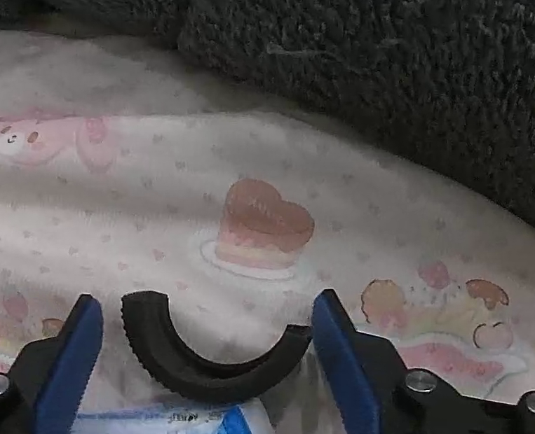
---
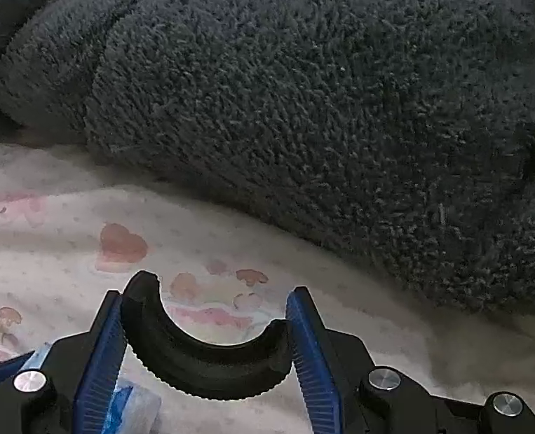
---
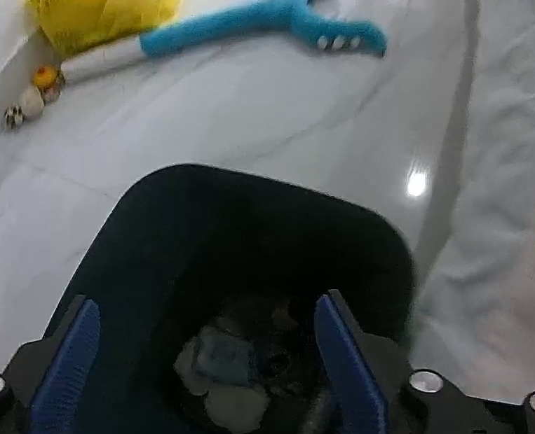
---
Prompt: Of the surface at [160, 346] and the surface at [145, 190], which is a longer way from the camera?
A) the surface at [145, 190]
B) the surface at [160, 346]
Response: B)

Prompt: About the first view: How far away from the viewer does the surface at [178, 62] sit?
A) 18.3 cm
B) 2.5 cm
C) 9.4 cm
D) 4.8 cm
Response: A)

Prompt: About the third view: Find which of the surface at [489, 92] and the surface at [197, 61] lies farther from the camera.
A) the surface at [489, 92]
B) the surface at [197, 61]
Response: B)

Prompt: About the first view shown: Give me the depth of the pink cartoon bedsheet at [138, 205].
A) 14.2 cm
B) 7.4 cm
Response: A)

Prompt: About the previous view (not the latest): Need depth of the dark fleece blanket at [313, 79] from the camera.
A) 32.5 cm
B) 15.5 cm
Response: B)

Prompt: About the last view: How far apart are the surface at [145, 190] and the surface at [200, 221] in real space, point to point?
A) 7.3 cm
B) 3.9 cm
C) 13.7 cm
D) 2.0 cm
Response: A)

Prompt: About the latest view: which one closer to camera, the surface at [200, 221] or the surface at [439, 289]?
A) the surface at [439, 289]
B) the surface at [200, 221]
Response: A)

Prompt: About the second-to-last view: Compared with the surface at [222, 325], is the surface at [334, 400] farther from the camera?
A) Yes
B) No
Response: B)

